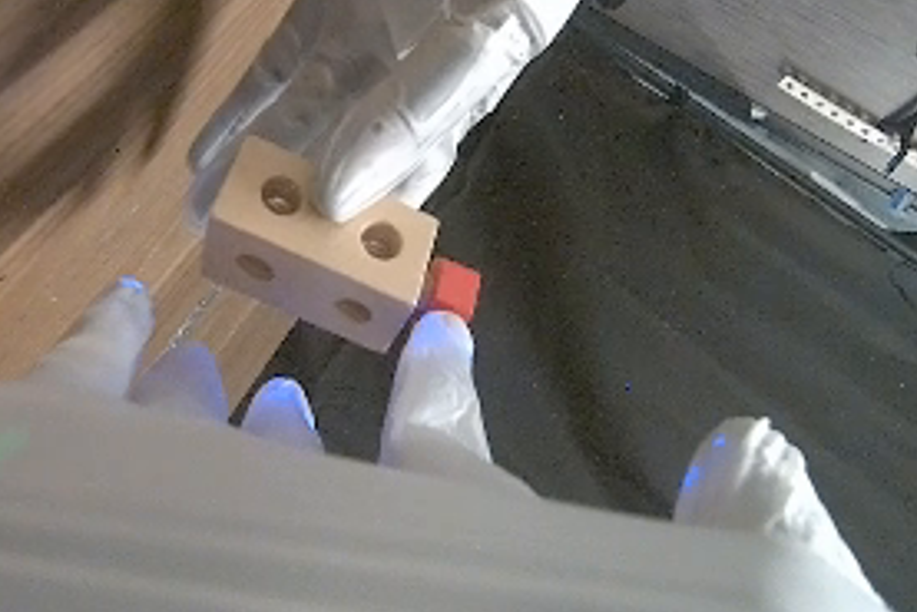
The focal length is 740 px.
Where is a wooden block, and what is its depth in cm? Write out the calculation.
Pixel: (336, 272)
Opposite edges: (216, 201), (422, 290)
Size in the image = √((422 - 216)² + (290 - 201)²) = 224 px
True size ≈ 6.8 cm
Distance from the camera = focal length × true size / size in the image = 740 × 6.8 / 224 = 22.5 cm
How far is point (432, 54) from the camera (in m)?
0.218
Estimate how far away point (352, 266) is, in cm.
22.5
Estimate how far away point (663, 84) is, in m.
1.146
